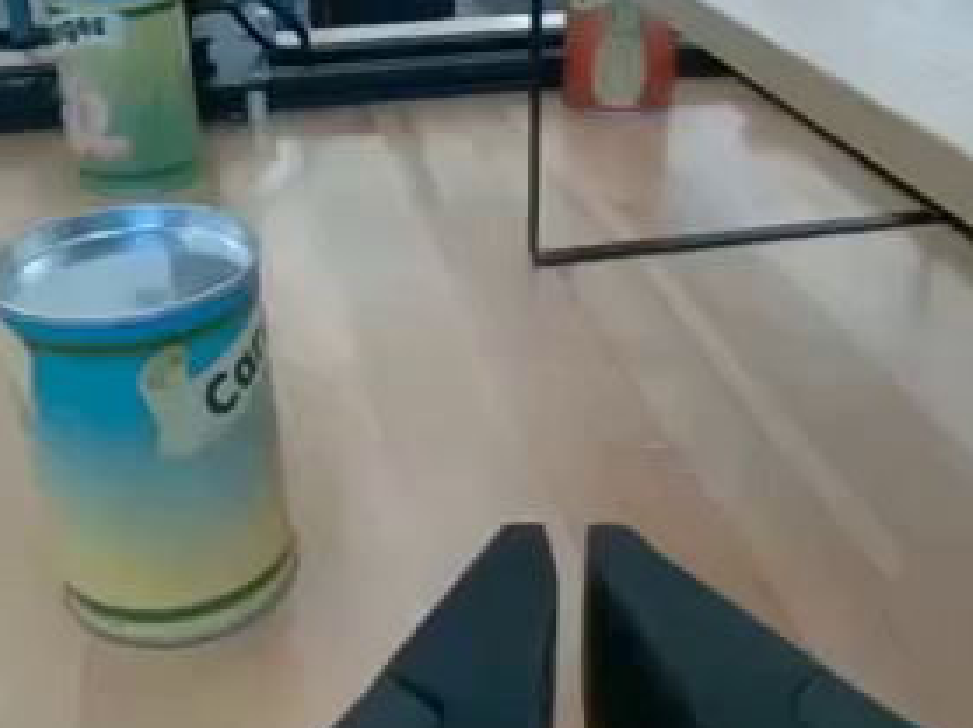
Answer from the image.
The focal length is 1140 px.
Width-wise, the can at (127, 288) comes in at 5.9 cm.
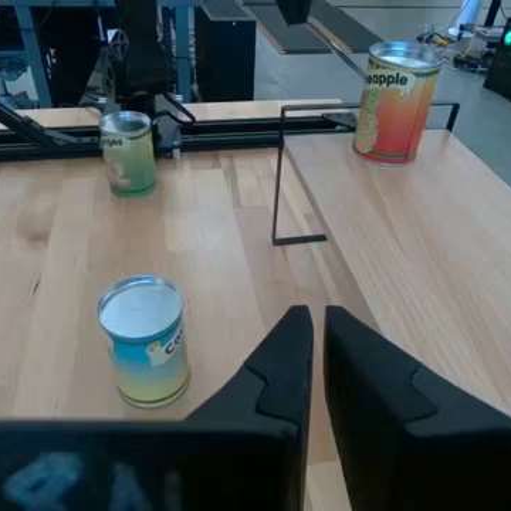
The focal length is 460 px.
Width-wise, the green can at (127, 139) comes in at 6.4 cm.
